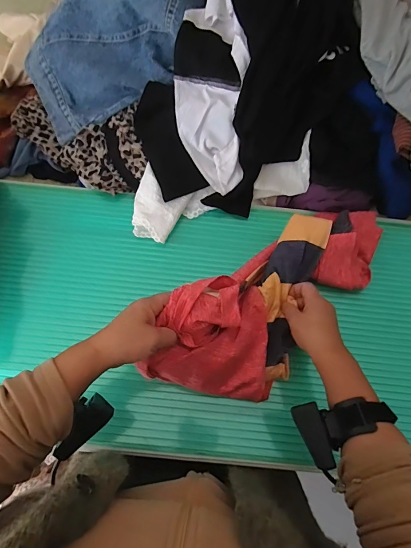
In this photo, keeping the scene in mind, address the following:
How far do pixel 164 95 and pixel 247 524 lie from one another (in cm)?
57.8

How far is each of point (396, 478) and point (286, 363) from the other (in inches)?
7.59

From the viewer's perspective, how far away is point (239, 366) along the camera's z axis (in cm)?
47.6

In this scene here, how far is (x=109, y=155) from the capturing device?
61.8 cm

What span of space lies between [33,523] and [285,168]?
0.617 m

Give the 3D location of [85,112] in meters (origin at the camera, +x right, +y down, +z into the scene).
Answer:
(-0.221, -0.297, 0.632)

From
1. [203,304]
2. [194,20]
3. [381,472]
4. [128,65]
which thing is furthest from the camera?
[128,65]

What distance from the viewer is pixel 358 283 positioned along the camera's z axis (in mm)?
557

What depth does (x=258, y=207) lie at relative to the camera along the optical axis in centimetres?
65.6

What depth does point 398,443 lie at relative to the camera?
0.348 m

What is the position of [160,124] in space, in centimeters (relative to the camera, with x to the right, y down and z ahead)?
(-7.6, -25.6, 58.6)

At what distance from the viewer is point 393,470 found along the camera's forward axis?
324mm

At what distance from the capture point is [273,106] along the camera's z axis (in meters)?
0.558

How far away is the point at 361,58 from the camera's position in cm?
56.8

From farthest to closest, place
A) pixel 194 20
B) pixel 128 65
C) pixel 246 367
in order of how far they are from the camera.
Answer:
pixel 128 65 → pixel 194 20 → pixel 246 367

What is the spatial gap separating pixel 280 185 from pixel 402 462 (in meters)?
0.475

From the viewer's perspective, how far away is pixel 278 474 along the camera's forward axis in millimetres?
548

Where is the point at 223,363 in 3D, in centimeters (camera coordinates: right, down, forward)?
(2.3, 11.9, 45.6)

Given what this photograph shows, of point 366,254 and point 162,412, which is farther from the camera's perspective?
point 366,254

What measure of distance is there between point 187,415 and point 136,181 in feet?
1.326

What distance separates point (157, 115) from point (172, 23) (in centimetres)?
13.2

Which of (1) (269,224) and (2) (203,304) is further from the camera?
(1) (269,224)
